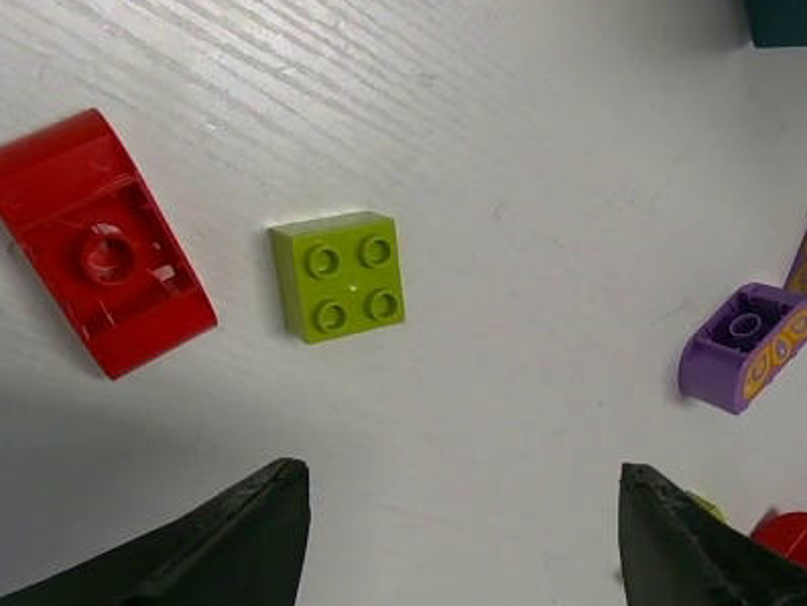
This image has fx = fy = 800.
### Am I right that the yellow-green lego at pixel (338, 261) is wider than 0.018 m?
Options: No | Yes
Yes

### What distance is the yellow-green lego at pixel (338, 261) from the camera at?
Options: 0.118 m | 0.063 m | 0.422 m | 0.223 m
0.223 m

